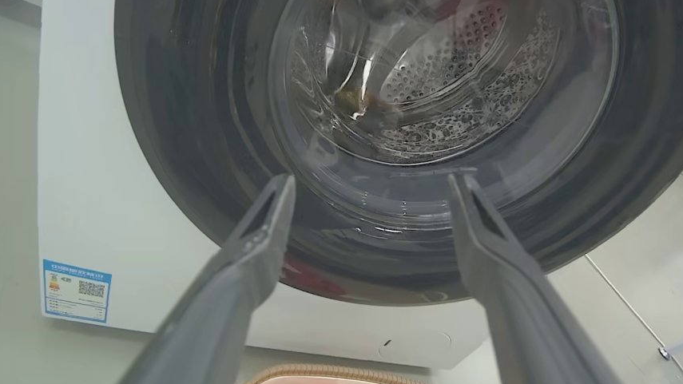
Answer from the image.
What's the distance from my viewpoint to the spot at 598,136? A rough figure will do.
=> ~35 cm
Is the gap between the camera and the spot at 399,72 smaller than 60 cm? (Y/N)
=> Y
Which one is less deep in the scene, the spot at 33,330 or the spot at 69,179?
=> The spot at 69,179
